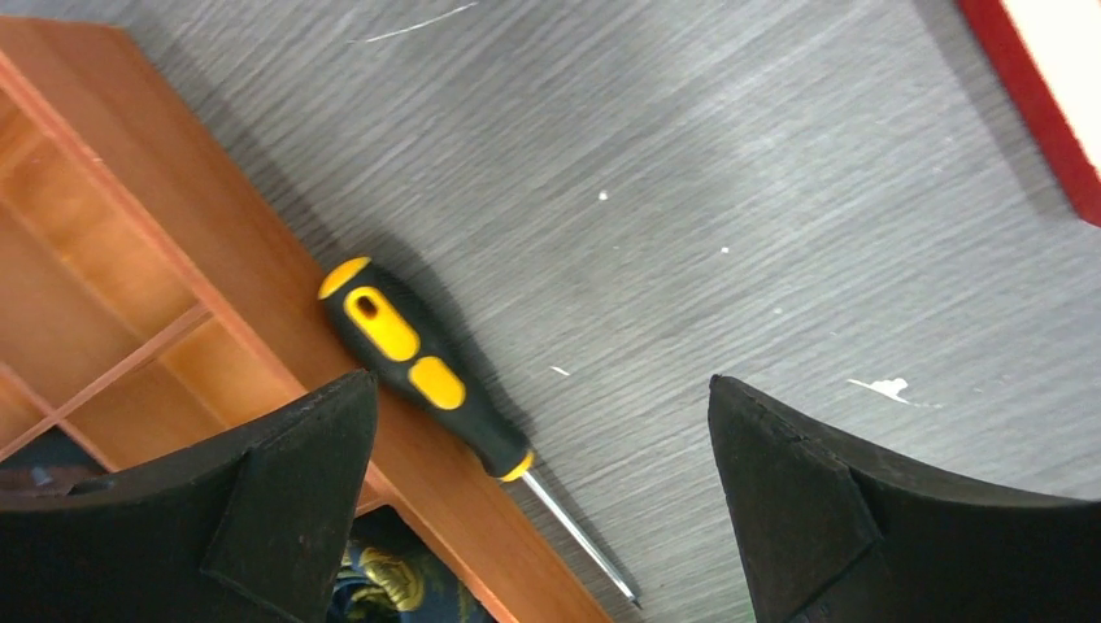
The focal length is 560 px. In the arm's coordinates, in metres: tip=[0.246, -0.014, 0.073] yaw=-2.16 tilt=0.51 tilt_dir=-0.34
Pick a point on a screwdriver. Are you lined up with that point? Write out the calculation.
Screwdriver: pixel (387, 327)
Going straight down, the gripper lands at: (565, 302)
Offset right in the picture ≈ -0.057 m
Offset up in the picture ≈ -0.002 m
Picture right, in the arm's axes = (cos(yaw), sin(yaw)) = (cos(-2.16), sin(-2.16)) = (-0.556, -0.831)
Picture up, in the arm's axes = (-sin(yaw), cos(yaw)) = (0.831, -0.556)
Move = offset right · picture right + offset up · picture up = -0.057 · (-0.556, -0.831) + (-0.002) · (0.831, -0.556) = (0.030, 0.048) m
New position = tip + move = (0.246, -0.014) + (0.030, 0.048) = (0.276, 0.034) m
Distance to move = √(0.030² + 0.048²) = 0.057 m
Lined up (within 0.02 m)? 0.057 ≥ 0.02, so no
